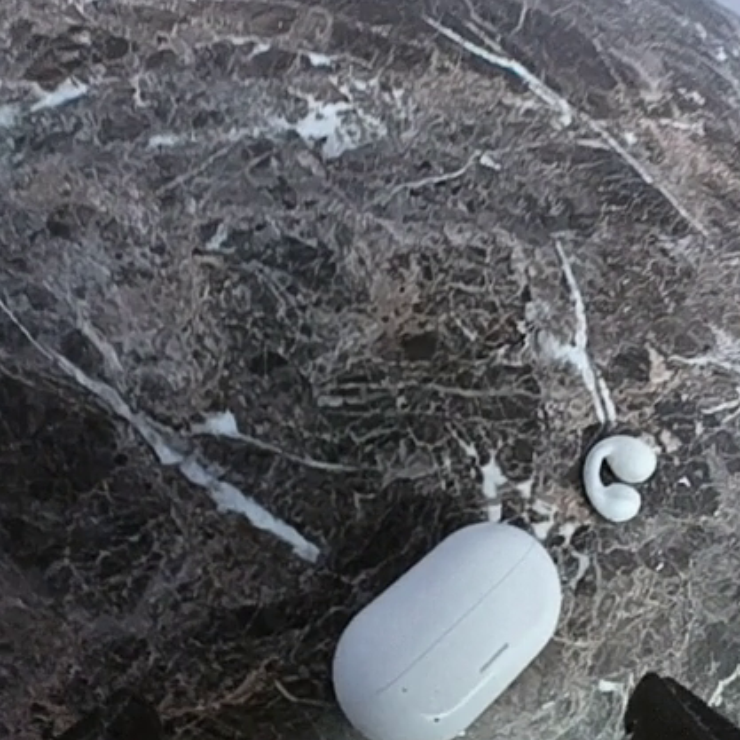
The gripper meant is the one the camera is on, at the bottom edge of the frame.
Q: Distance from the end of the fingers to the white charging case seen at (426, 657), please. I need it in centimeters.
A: 3.7
